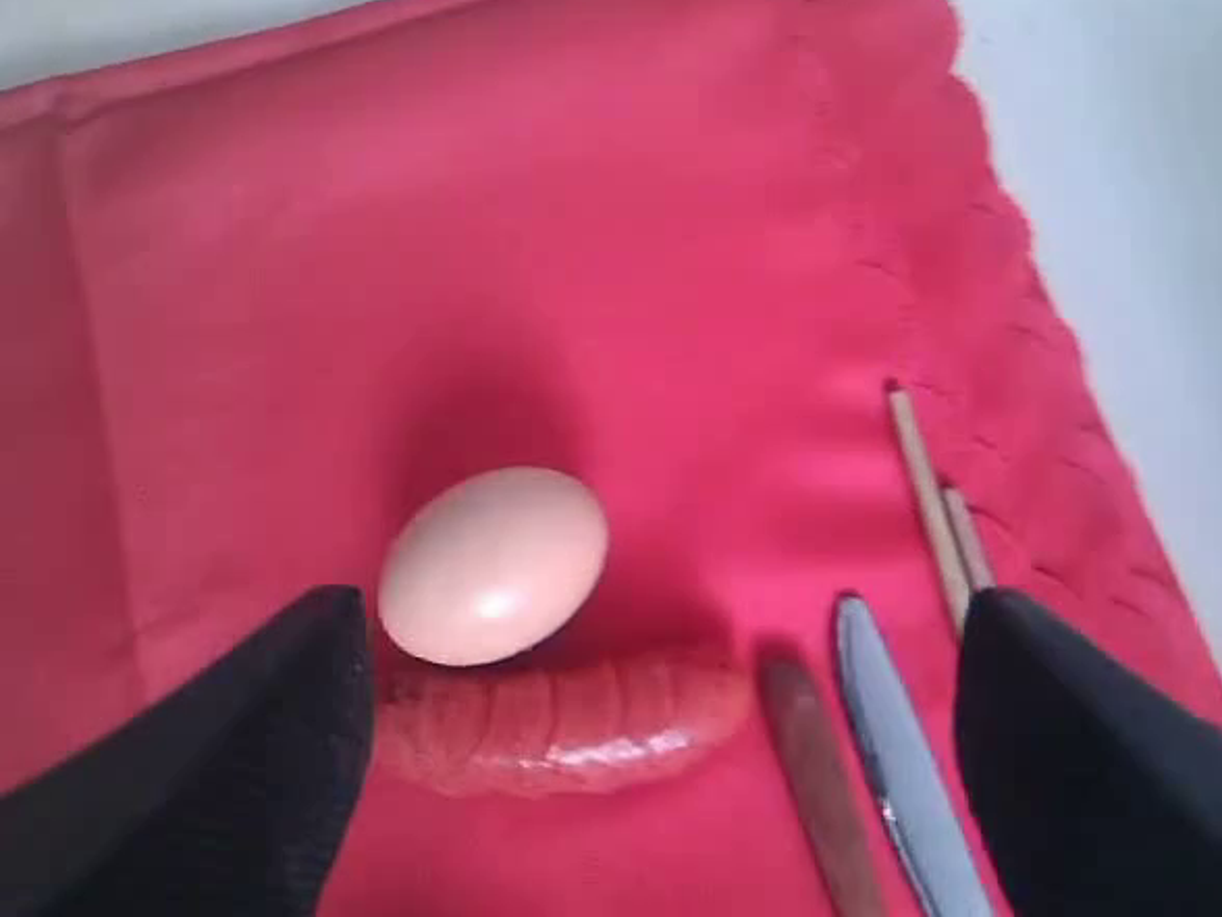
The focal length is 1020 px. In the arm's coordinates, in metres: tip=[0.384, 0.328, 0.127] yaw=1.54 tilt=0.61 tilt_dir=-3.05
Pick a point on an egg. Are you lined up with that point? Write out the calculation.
Egg: pixel (501, 558)
Going straight down, the gripper lands at: (701, 649)
Error right in the image ≈ -0.046 m
Error up in the image ≈ 0.020 m
Image right, in the arm's axes = (cos(yaw), sin(yaw)) = (cos(1.54), sin(1.54)) = (0.031, 1.000)
Image up, in the arm's axes = (-sin(yaw), cos(yaw)) = (-1.000, 0.031)
Move = error right · image right + error up · image up = -0.046 · (0.031, 1.000) + 0.020 · (-1.000, 0.031) = (-0.021, -0.045) m
Goal = tip + move = (0.384, 0.328) + (-0.021, -0.045) = (0.363, 0.283) m
Distance to move = √((-0.021)² + (-0.045)²) = 0.050 m
Lined up (within 0.02 m)? 0.050 ≥ 0.02, so no
